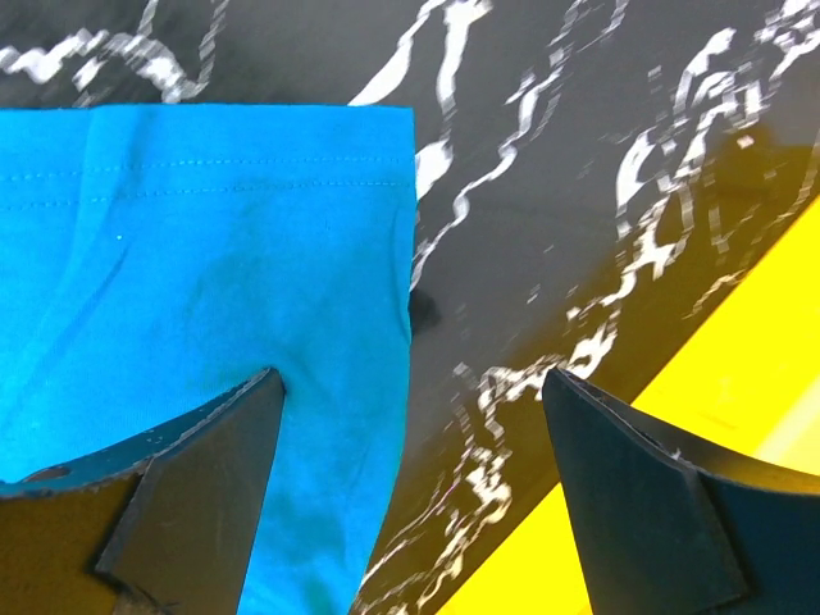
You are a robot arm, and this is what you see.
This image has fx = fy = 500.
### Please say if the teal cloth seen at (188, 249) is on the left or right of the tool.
left

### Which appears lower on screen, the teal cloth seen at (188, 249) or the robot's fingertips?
the robot's fingertips

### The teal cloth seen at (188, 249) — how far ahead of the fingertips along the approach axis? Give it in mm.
16 mm

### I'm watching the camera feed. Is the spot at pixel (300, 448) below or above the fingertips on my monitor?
below

